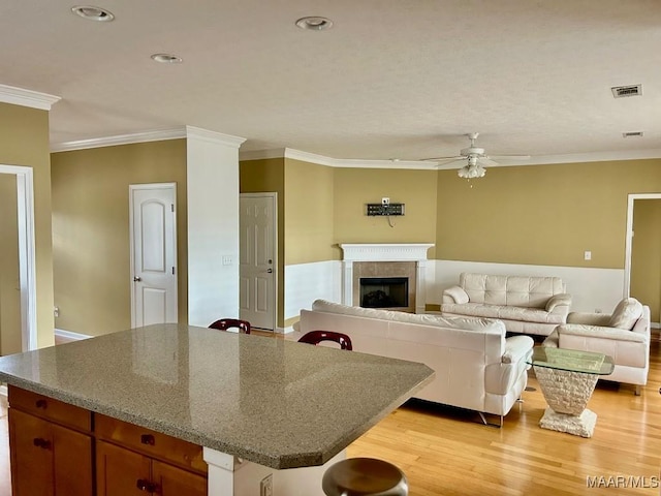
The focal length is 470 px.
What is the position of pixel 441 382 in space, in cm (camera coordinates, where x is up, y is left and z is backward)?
(-112, -92, -394)

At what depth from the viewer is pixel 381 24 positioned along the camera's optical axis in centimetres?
252

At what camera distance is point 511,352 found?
3.74 m

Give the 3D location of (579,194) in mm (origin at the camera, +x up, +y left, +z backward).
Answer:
(806, -3778, -7172)

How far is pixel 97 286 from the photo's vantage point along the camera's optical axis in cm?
620

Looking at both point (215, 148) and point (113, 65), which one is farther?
point (215, 148)

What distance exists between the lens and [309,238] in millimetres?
7480

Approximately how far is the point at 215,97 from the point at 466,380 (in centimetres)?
313

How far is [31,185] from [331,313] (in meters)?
2.84

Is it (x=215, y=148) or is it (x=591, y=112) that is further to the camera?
(x=215, y=148)

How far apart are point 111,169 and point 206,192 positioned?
4.69ft

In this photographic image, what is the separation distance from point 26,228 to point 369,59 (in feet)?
10.5

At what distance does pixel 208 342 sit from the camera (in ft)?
8.64

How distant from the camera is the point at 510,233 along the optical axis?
7.69 metres

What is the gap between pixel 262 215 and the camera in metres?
7.09

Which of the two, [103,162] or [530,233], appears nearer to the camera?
[103,162]

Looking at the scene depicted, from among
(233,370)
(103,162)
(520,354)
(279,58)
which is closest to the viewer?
(233,370)

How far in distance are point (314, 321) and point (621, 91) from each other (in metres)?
3.24

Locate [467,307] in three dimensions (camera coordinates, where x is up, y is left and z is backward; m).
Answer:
(-0.86, -1.99, -6.89)

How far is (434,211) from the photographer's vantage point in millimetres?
8320

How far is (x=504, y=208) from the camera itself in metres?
7.73

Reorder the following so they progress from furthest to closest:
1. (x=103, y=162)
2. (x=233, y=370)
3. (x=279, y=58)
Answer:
(x=103, y=162)
(x=279, y=58)
(x=233, y=370)

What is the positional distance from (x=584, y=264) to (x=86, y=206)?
7.18 meters
